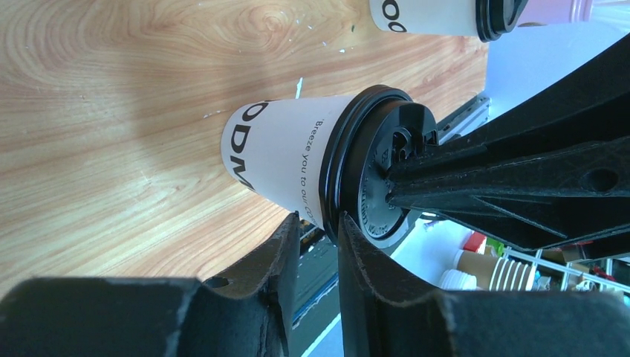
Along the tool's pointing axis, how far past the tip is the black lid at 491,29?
~178 millimetres
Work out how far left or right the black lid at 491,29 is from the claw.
139 millimetres to the right
